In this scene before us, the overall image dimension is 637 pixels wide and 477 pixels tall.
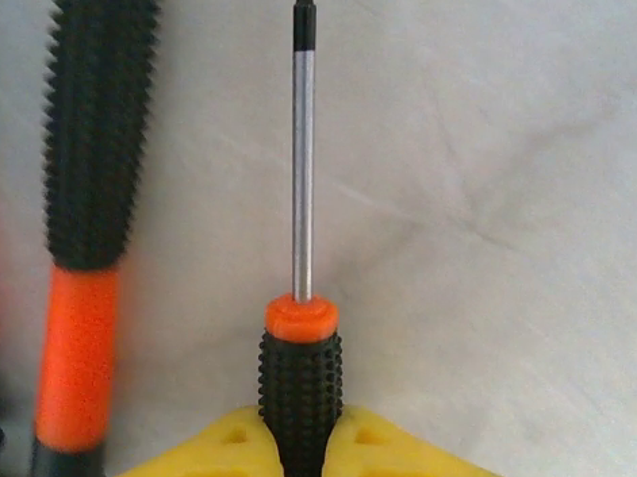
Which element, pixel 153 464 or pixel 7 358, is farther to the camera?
pixel 7 358

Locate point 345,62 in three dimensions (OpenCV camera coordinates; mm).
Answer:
(4, -26, 78)

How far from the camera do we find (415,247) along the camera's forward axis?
8.9 cm

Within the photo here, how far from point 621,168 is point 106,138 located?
0.257ft

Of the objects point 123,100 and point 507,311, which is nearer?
point 123,100

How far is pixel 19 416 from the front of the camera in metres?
0.095

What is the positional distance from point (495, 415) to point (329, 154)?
59 millimetres

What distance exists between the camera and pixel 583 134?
0.274 ft

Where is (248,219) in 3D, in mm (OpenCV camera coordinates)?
(-11, -3, 85)

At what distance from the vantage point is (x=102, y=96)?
69mm

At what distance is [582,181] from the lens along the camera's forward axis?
86 mm

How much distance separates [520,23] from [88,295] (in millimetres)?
75

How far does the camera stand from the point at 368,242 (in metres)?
0.088

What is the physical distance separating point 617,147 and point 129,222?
0.251 feet

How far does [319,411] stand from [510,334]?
38mm

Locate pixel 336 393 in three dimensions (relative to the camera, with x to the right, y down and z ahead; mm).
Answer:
(3, 25, 84)

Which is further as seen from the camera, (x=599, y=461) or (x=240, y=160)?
(x=599, y=461)

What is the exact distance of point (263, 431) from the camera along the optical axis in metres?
0.082

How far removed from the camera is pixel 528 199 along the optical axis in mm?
87

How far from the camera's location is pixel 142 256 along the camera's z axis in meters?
0.087

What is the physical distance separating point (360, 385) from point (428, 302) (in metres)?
0.020
